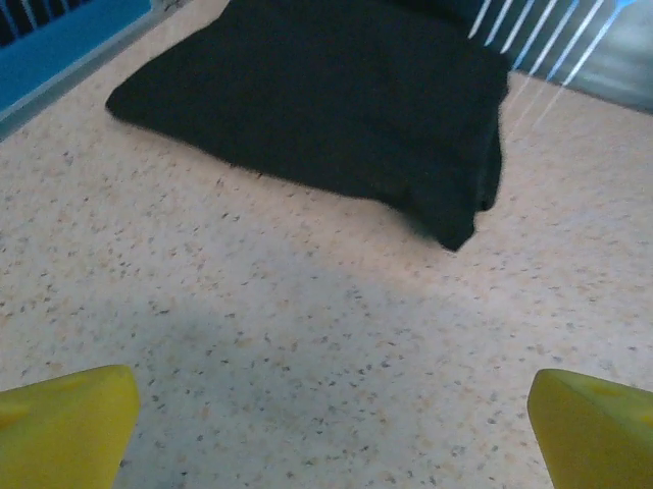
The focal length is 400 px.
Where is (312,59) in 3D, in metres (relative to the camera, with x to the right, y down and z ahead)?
(-0.010, -0.130, 0.278)

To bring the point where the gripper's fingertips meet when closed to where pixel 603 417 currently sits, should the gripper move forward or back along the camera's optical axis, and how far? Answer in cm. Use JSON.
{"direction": "back", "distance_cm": 2.4}

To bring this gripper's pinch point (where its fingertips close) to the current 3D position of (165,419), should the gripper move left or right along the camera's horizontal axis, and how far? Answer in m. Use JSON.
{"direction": "left", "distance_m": 0.064}

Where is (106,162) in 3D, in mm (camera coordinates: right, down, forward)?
(-127, -47, 227)

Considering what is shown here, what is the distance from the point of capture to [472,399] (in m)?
0.181

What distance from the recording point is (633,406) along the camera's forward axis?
0.070 metres

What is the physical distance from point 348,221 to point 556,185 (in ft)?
0.570

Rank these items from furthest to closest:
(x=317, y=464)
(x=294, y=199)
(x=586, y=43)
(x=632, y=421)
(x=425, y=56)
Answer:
(x=586, y=43) → (x=425, y=56) → (x=294, y=199) → (x=317, y=464) → (x=632, y=421)

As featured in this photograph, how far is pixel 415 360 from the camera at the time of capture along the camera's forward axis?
0.188 m

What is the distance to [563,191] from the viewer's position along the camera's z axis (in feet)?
0.963

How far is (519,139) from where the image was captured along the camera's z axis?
326 millimetres

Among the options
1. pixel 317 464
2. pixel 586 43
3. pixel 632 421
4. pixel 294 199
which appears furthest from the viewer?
pixel 586 43

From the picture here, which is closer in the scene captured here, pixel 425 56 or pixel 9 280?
pixel 9 280

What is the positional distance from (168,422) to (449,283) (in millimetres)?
153

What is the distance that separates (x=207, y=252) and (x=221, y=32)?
7.39 inches

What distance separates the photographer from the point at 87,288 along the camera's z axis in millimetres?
179

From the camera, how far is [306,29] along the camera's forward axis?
0.993 feet

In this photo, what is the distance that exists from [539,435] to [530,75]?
417mm

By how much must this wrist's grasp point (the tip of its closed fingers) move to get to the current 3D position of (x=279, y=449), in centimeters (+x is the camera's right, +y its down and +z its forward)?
(-2.0, 4.6, 6.0)

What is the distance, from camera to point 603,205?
0.292 metres

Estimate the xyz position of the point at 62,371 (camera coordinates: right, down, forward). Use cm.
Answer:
(-10.5, 5.1, 15.6)

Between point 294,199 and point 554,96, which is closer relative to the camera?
point 294,199

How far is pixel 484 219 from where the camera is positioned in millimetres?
257

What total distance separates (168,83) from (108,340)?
168 millimetres

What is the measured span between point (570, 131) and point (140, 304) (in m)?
0.370

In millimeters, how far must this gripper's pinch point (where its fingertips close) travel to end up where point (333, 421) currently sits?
81

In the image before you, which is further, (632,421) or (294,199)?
(294,199)
